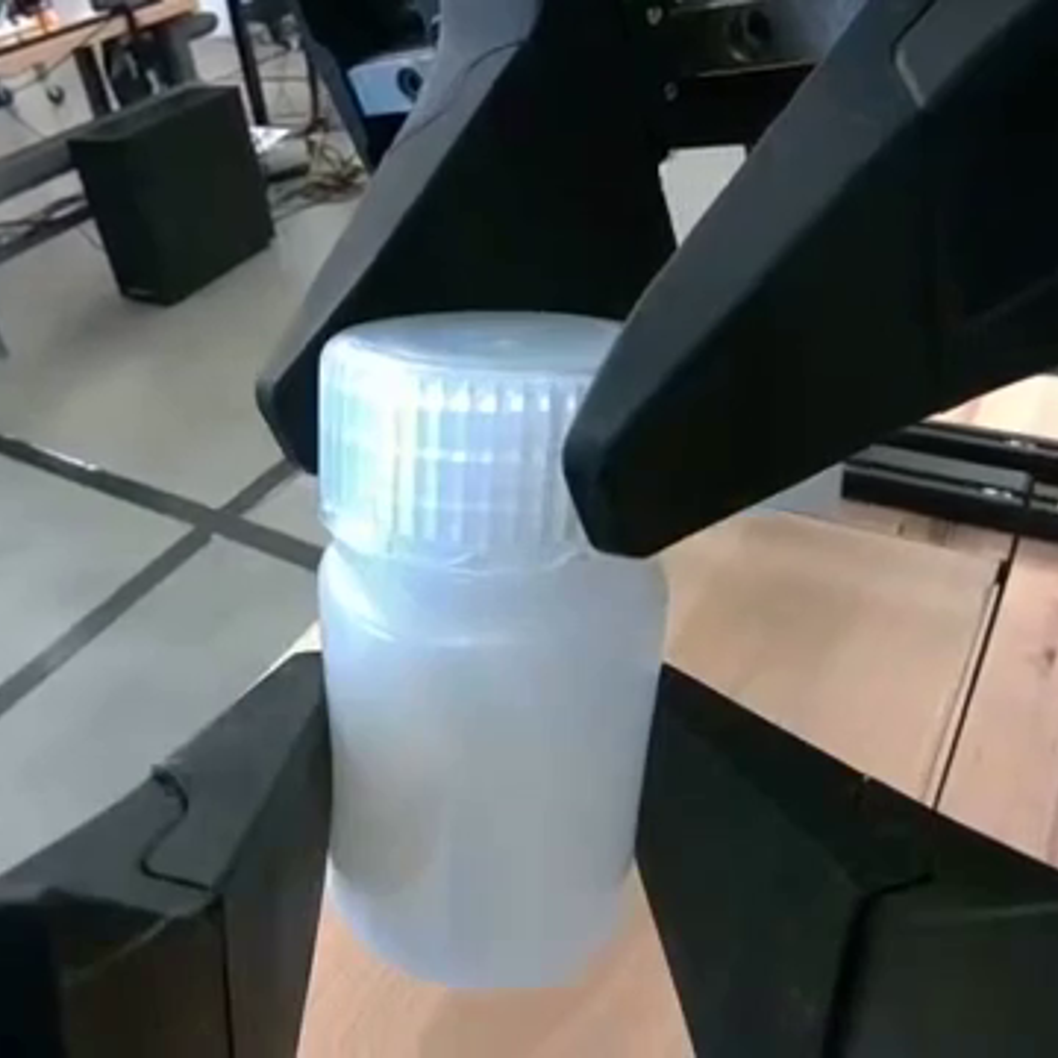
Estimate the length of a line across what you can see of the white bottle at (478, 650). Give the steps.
Actual size ~ 3.2 cm
Endpoints: (324, 650), (659, 650)
Size in the image = 659 - 324 = 335 px
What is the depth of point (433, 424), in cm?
7.9
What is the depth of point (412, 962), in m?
0.097
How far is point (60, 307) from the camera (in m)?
3.468
